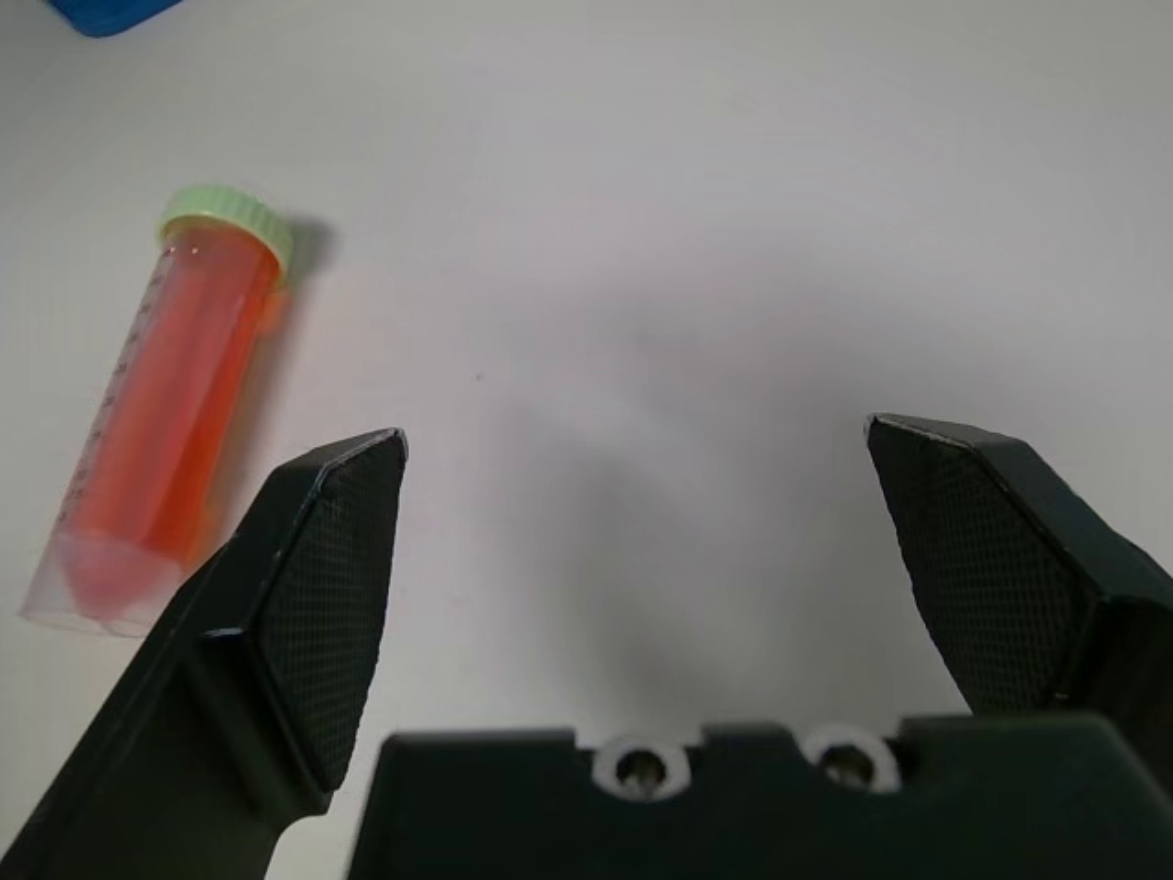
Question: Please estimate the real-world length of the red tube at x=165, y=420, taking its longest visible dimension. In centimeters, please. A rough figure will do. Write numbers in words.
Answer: Eleven centimetres

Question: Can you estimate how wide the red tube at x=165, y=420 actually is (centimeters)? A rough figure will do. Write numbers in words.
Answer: Three centimetres

